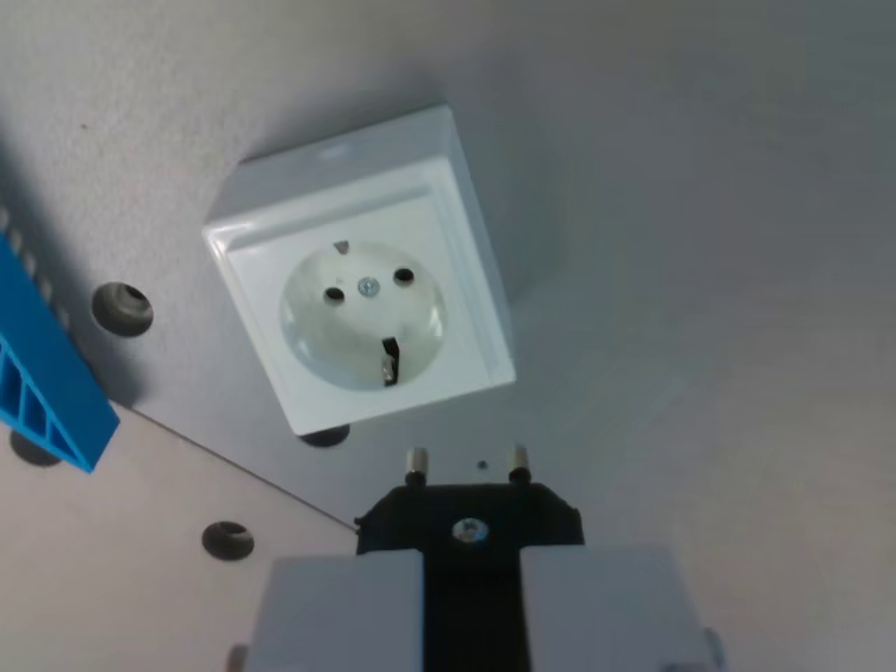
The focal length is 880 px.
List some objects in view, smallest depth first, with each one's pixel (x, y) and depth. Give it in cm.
- white power socket: [360, 270]; 21.6 cm
- blue plastic part: [49, 395]; 23.6 cm

